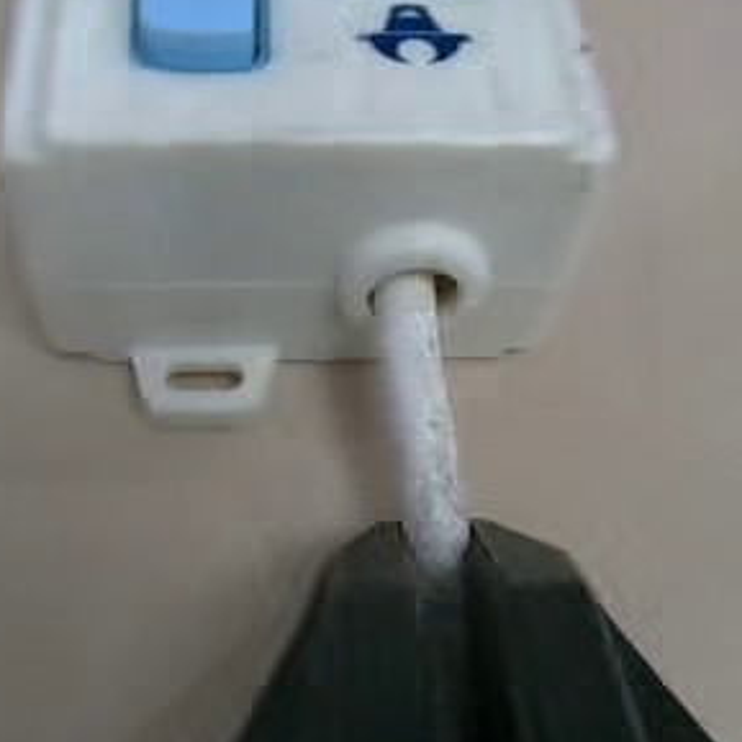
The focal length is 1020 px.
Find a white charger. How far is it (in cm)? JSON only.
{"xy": [301, 83], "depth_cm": 9.6}
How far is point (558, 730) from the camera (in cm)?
6.4
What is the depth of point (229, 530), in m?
0.109
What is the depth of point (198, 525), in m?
0.109
